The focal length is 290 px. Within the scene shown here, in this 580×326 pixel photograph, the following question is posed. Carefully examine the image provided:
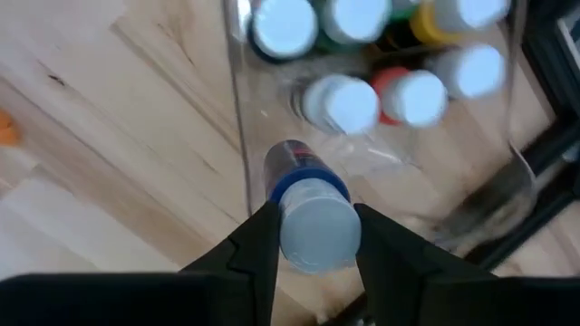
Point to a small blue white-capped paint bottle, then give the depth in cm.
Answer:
[311,217], 9.1 cm

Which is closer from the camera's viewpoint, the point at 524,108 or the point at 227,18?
the point at 227,18

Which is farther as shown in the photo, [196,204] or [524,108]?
[524,108]

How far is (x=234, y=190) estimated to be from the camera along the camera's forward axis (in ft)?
0.829

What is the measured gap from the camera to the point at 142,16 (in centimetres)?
20.8

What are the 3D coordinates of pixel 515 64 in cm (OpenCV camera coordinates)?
(20.5, -9.2, 26.7)

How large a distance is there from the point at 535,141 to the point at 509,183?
0.048m

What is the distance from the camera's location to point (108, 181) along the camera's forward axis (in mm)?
233

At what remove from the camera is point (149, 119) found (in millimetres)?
226

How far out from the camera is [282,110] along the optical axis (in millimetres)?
241

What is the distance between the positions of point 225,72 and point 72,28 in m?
0.106

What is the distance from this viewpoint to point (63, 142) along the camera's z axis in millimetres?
220

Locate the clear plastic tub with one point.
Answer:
[471, 196]

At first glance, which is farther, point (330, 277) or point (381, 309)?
point (330, 277)

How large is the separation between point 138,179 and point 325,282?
7.80 inches

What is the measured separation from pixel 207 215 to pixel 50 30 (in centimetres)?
17.3

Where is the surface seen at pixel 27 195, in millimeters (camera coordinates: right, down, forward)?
(-203, 23, 225)

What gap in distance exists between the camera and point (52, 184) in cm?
22.6

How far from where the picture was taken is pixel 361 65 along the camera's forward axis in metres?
0.243
